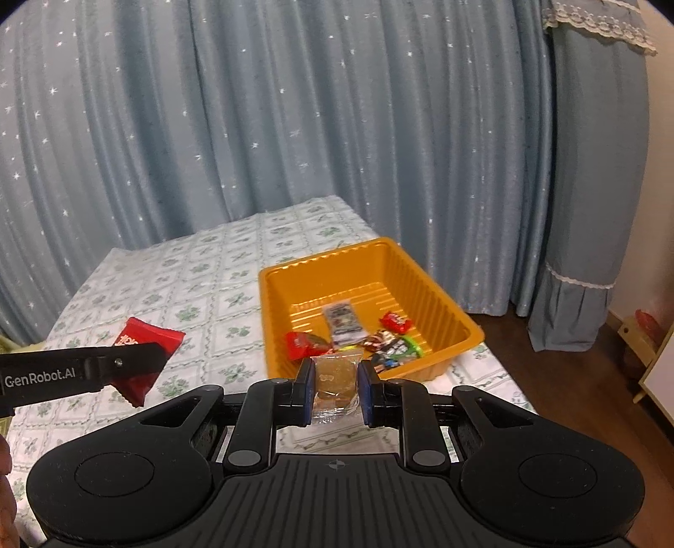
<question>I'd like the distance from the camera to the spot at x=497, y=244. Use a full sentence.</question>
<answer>In this image, the depth of the spot at x=497, y=244 is roughly 48.7 inches.</answer>
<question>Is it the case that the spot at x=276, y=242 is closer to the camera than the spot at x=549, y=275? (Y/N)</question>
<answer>Y.</answer>
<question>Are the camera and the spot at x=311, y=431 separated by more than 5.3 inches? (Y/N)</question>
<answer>Y.</answer>
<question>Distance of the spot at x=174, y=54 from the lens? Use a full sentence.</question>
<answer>Measured from the camera, the spot at x=174, y=54 is 23.5 inches away.</answer>
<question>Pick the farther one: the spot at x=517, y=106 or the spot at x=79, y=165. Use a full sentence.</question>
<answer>Of the spot at x=517, y=106 and the spot at x=79, y=165, the one farther from the camera is the spot at x=517, y=106.</answer>
